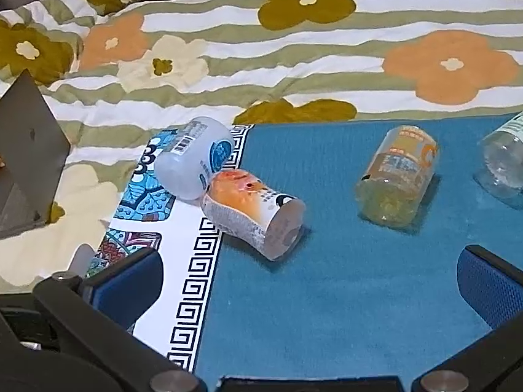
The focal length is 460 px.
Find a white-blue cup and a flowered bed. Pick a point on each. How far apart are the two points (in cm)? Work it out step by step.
White-blue cup: at (195, 156), depth: about 44.9 cm
Flowered bed: at (381, 40), depth: about 104.3 cm
Offset across the image: about 38.1 cm
Depth offset = 104.3 - 44.9 = 59.4 cm
Straight-line distance = sqrt(offset across the image^2 + depth offset^2) = sqrt(38.1^2 + 59.4^2) = 70.6 cm
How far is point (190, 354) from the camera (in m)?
0.339
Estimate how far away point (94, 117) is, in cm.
96.9
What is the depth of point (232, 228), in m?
0.397
